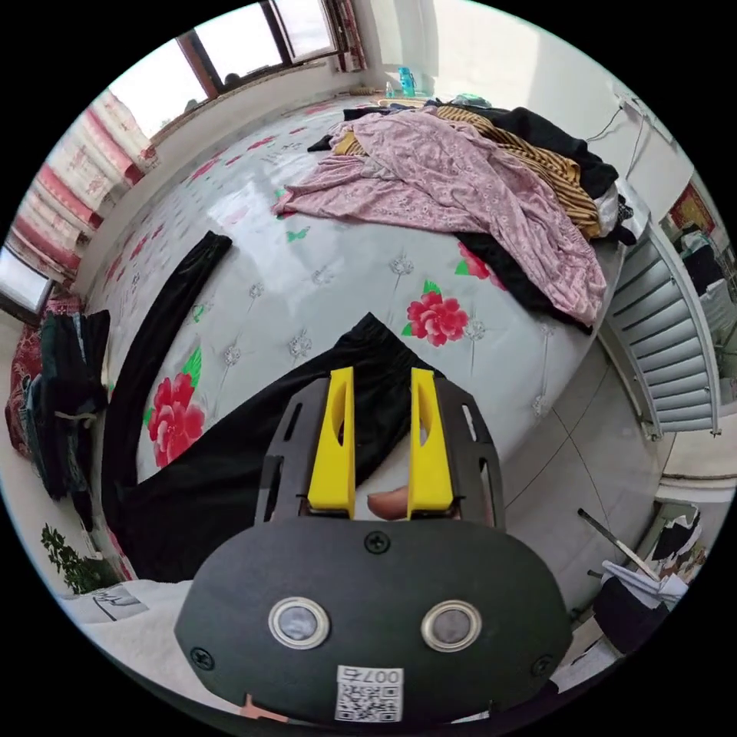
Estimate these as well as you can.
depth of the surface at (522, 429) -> 218 millimeters
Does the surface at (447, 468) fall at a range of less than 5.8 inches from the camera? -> Yes
